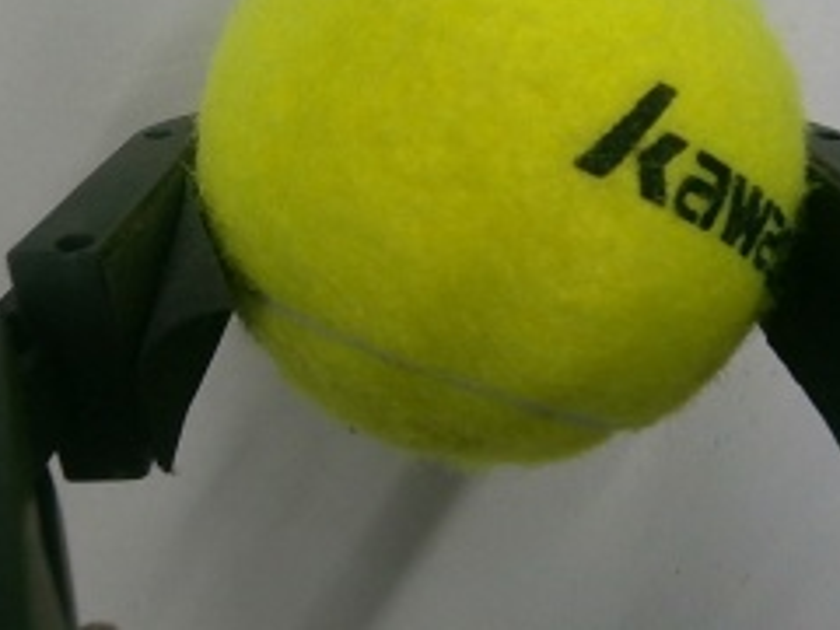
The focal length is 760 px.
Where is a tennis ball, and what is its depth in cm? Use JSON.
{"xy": [505, 159], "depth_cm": 6.9}
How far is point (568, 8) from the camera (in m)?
0.07
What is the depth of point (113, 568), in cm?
12.9
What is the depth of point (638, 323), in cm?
7.3
